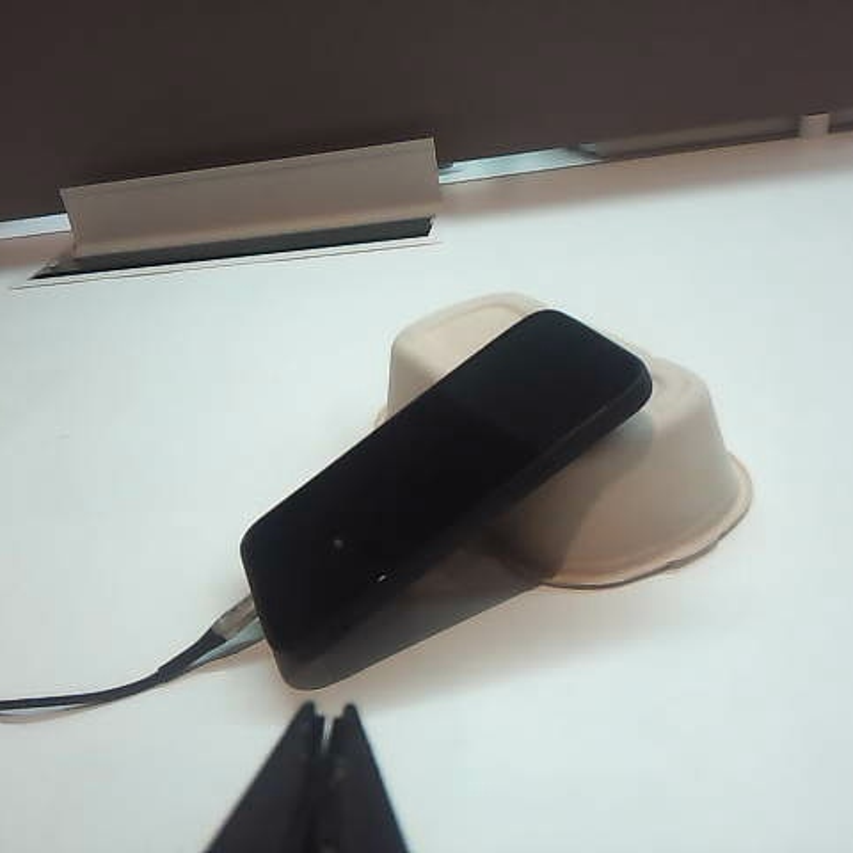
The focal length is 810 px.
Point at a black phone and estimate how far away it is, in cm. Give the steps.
Pixel: (512, 416)
Endpoints: (258, 610), (608, 340)
Apparent size = sqrt((608 - 258)^2 + (610 - 340)^2) = 442 px
True size ≈ 16.2 cm
Depth = focal length * true size / apparent size = 810 * 16.2 / 442 = 29.7 cm
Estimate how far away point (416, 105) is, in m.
0.712
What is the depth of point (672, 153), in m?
0.720
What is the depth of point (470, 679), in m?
0.275
